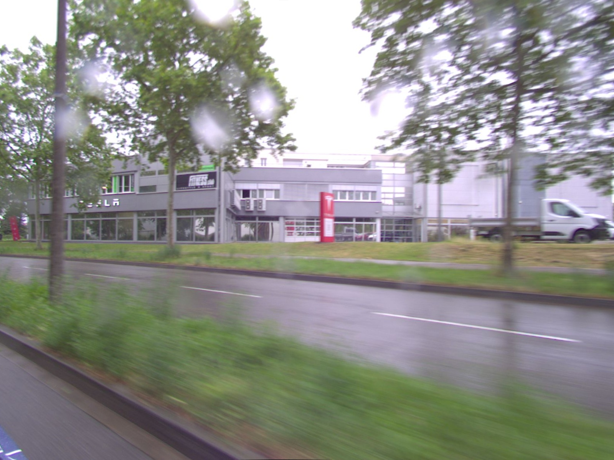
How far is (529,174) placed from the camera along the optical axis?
150ft

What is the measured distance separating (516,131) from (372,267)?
217 inches

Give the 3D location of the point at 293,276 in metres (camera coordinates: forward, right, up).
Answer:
(12.25, -0.43, -1.45)

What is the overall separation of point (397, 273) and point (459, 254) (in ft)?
23.5

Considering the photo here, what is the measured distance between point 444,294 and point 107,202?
3702 cm

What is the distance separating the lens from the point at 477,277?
33.2ft

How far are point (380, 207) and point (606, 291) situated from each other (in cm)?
3587

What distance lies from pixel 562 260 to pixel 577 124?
513 cm

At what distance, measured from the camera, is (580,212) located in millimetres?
18615

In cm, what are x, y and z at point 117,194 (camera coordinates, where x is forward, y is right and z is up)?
(3728, -1900, 347)

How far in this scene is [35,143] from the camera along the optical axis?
24.2 m

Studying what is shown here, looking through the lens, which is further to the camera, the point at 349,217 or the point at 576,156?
the point at 349,217

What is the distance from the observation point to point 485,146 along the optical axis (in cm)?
1276

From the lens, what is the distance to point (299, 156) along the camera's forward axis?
45699 millimetres

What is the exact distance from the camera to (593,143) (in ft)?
39.3

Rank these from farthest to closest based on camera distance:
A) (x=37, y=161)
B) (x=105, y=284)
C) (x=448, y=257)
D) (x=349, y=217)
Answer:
(x=349, y=217), (x=37, y=161), (x=448, y=257), (x=105, y=284)

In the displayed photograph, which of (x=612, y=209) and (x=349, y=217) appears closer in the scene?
(x=349, y=217)

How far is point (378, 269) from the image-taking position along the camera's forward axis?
12330 millimetres

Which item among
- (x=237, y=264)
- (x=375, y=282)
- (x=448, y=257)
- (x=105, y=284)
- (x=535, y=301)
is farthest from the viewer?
(x=448, y=257)

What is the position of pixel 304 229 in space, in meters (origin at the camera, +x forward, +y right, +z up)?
(43.37, -0.38, 0.02)

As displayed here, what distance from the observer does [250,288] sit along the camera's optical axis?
10.4 m

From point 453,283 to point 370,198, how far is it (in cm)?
3488
